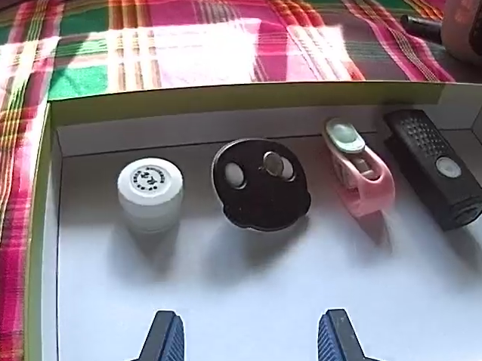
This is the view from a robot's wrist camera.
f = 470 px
<question>Suppose someone mistakenly exchanged the positions of the white round cap located at <146, 184> and the pink-and-mint clip. Would the white round cap located at <146, 184> end up on the left or right of the pink-and-mint clip from this camera's view?
A. right
B. left</question>
<answer>A. right</answer>
<question>Going to the pink-and-mint clip after the white round cap located at <146, 184>, would the gripper head left or right?
A. right
B. left</question>
<answer>A. right</answer>
